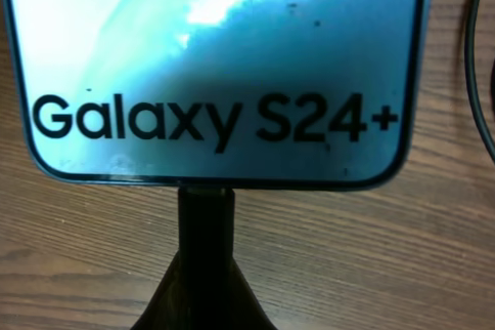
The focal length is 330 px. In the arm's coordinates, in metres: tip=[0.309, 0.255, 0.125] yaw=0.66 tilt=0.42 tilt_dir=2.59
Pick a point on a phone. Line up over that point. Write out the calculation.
Phone: at (214, 74)
Spot straight below the gripper: (244, 191)
Error right in the picture ≈ 0.006 m, after correcting for the viewing angle (in raw pixels, the point is left of the landing spot)
Error up in the picture ≈ 0.049 m
Picture right, in the arm's axes = (cos(yaw), sin(yaw)) = (cos(0.66), sin(0.66)) = (0.790, 0.613)
Picture up, in the arm's axes = (-sin(yaw), cos(yaw)) = (-0.613, 0.790)
Move = error right · picture right + error up · picture up = 0.006 · (0.790, 0.613) + 0.049 · (-0.613, 0.790) = (-0.025, 0.042) m
Target = tip + move = (0.309, 0.255) + (-0.025, 0.042) = (0.284, 0.297) m
Distance to move = √((-0.025)² + 0.042²) = 0.049 m
Already lined up (within 0.02 m)? 0.049 ≥ 0.02, so no
